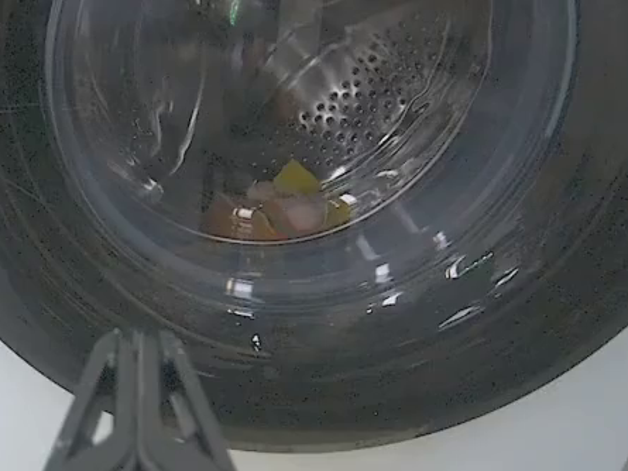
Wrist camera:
The z-distance from the camera to the spot at pixel (x=405, y=447) is 55.9 centimetres.
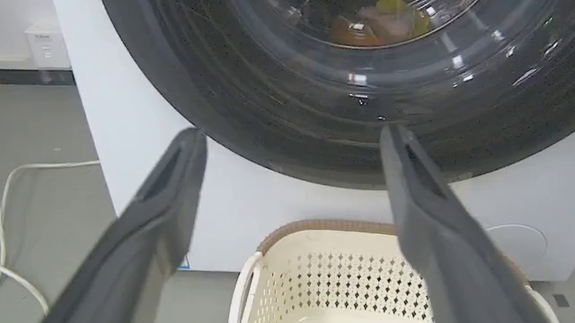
The z-distance from the camera to the spot at pixel (x=455, y=8) is 40.4 centimetres.
